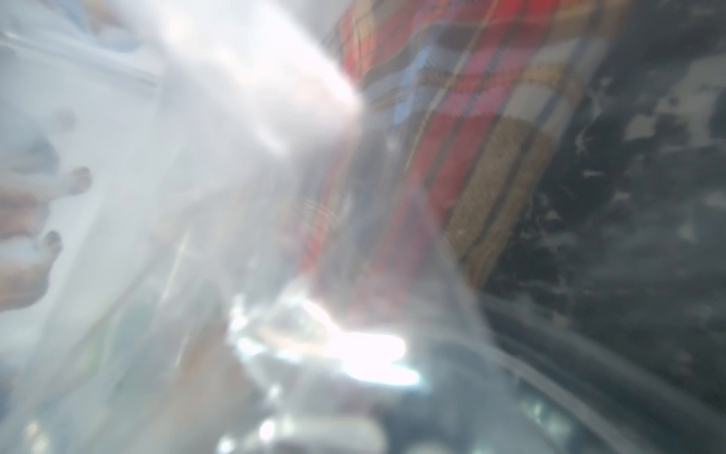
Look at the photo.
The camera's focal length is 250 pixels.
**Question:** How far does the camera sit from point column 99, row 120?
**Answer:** approx. 46.6 centimeters

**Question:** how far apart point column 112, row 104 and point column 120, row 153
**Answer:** approx. 9.1 centimeters

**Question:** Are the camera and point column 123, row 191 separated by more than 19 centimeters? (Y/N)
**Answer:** Y

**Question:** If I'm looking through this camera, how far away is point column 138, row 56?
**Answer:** approx. 47.7 centimeters

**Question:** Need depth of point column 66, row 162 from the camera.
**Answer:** approx. 43.3 centimeters

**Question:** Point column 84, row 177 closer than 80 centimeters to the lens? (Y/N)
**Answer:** Y

